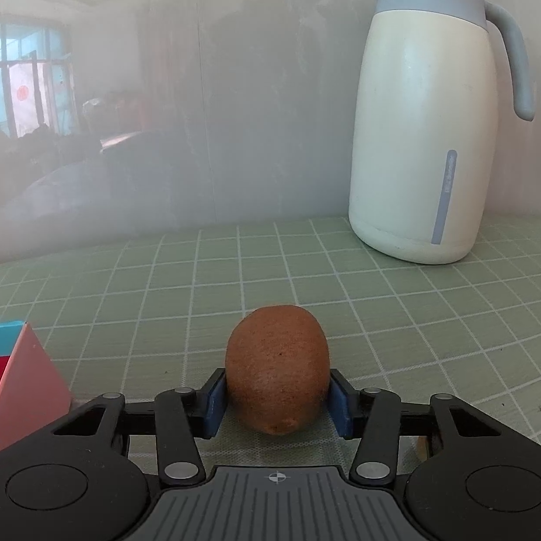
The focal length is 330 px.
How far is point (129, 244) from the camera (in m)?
0.287
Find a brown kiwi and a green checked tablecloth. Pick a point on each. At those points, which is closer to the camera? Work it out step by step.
Brown kiwi: pixel (278, 367), depth ≈ 11.9 cm
Green checked tablecloth: pixel (453, 346), depth ≈ 18.0 cm
Depths: 11.9 < 18.0
Closer: brown kiwi
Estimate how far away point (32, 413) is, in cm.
10.7
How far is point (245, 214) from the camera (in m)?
0.338
